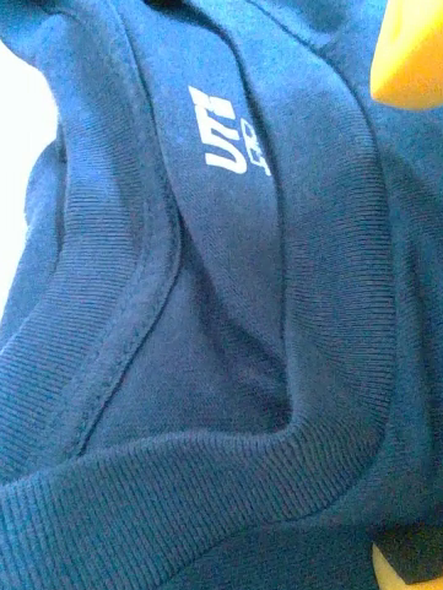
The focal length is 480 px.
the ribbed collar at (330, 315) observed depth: 9.6 cm
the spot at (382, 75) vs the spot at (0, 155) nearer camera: the spot at (382, 75)
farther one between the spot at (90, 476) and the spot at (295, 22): the spot at (295, 22)
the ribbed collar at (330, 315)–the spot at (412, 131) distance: 4.8 cm
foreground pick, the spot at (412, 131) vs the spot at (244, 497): the spot at (244, 497)
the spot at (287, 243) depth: 10.5 cm
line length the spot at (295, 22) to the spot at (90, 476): 13.6 cm
